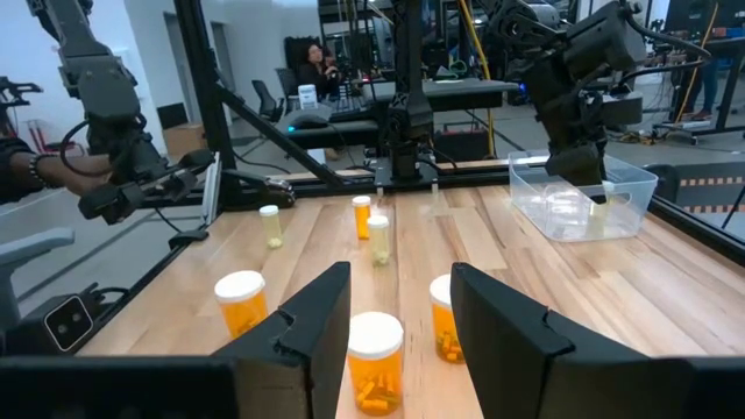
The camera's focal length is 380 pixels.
- the round white cap at pixel [440, 284] left/right from fingers: Right by 5 cm
- Up/down (gripper camera) from the gripper axis to the round white cap at pixel [440, 284]: Down
- end effector to the round white cap at pixel [440, 284] axial: 18 cm
